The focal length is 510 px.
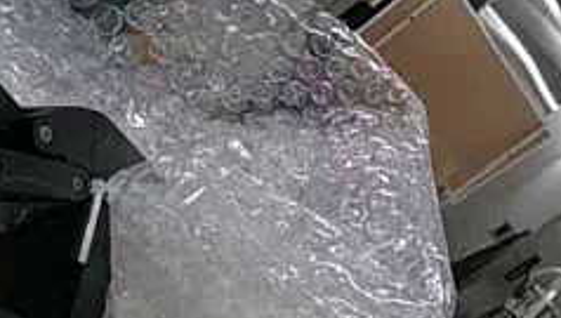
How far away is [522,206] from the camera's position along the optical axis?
4.661 metres

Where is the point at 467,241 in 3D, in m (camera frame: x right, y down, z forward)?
(1.857, 0.820, 4.828)

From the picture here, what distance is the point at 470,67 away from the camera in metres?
3.178

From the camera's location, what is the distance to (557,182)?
4.547 metres

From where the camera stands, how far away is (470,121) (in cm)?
326.3

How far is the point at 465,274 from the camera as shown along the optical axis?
4.670 m

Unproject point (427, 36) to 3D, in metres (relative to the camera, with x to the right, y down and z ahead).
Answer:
(0.939, -0.782, 3.186)

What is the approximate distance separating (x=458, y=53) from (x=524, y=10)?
1.557 metres

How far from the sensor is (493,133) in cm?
325.6

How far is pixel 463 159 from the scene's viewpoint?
3.333 meters

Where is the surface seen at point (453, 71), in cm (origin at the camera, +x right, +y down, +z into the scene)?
(112.1, -56.8, 320.4)

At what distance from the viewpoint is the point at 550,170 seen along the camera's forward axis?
4.539 meters

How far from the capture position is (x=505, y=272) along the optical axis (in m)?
4.736
